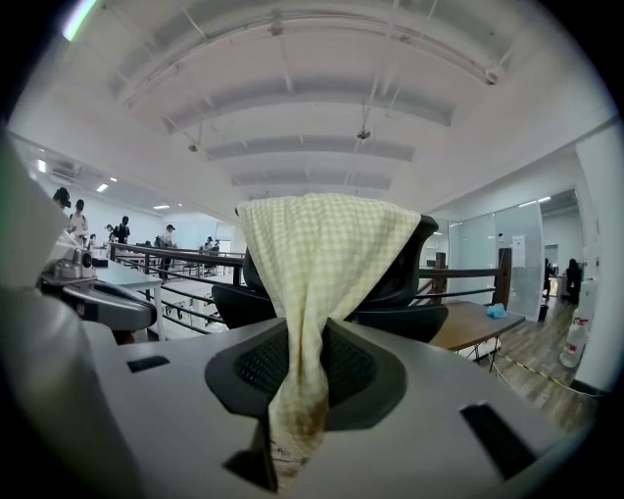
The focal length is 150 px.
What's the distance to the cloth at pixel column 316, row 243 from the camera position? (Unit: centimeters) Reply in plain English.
The estimated depth of the cloth at pixel column 316, row 243 from the camera is 10.9 centimeters.
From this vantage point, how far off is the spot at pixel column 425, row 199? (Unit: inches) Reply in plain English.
In camera coordinates, the spot at pixel column 425, row 199 has a depth of 103.3 inches.
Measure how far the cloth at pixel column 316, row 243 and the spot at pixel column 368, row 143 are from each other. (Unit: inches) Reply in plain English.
distance from the cloth at pixel column 316, row 243 to the spot at pixel column 368, row 143 is roughly 148.2 inches
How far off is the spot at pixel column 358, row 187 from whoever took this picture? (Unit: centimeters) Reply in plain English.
The spot at pixel column 358, row 187 sits 465.5 centimeters from the camera.
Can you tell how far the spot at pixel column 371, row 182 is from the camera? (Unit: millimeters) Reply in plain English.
The spot at pixel column 371, row 182 is at a depth of 4239 millimeters.
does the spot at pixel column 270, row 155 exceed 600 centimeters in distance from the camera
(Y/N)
N
